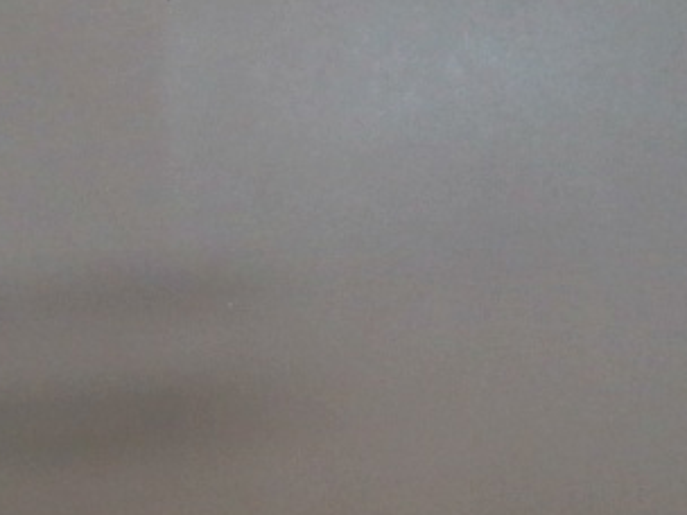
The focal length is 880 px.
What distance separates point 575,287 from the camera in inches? 24.7 in
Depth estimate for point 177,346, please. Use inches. 24.3 in
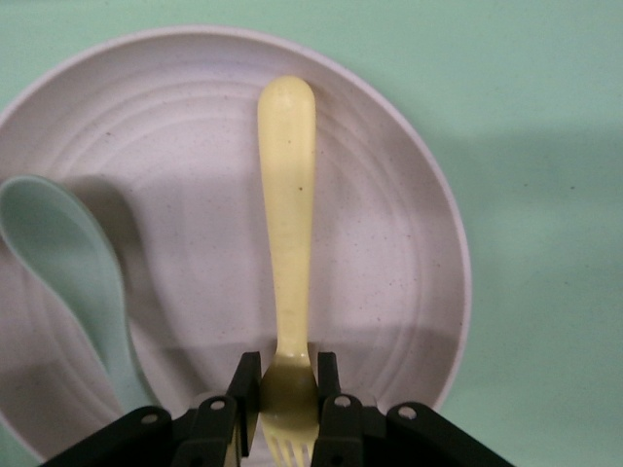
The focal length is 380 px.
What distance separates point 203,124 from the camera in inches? 6.0 in
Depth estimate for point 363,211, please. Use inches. 6.3 in
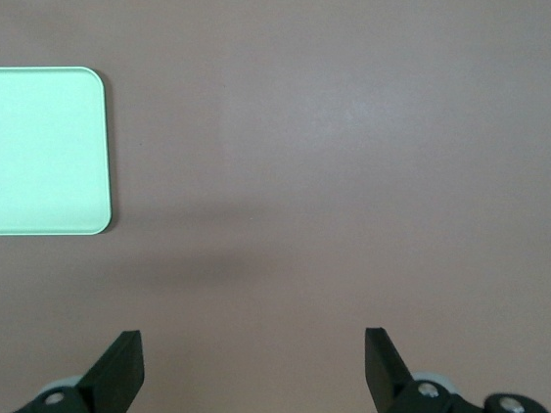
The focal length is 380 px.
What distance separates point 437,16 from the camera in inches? 22.5 in
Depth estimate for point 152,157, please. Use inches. 23.9 in
